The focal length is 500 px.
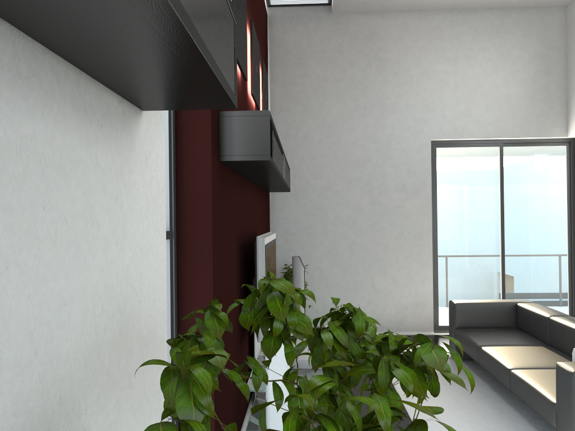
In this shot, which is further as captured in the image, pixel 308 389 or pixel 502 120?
pixel 502 120

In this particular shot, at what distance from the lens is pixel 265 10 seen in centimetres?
673

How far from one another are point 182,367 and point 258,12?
18.0ft

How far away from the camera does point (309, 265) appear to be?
696 centimetres

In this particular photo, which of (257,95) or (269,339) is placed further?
(257,95)

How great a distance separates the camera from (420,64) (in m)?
6.91

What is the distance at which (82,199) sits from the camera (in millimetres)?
1157

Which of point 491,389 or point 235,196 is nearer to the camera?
point 235,196

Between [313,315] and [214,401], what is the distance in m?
4.29

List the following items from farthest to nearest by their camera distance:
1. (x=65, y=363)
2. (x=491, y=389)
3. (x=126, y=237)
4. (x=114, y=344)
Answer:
(x=491, y=389) → (x=126, y=237) → (x=114, y=344) → (x=65, y=363)

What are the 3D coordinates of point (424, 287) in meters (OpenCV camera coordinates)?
(1.90, 1.00, 6.89)

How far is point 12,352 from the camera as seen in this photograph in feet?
2.88

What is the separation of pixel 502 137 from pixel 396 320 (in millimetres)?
2930

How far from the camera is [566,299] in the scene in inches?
273

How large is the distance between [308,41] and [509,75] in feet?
9.24

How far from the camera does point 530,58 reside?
22.5ft

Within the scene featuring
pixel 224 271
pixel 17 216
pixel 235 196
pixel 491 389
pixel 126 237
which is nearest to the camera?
pixel 17 216

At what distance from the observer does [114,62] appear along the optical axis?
110cm

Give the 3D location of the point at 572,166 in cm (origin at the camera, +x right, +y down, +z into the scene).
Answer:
(396, -67, 692)

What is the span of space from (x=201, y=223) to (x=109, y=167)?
4.70 ft

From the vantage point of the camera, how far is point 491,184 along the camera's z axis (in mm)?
6968

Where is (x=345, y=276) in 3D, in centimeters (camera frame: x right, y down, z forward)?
(81, 86, 694)

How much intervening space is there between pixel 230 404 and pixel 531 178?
5.57m
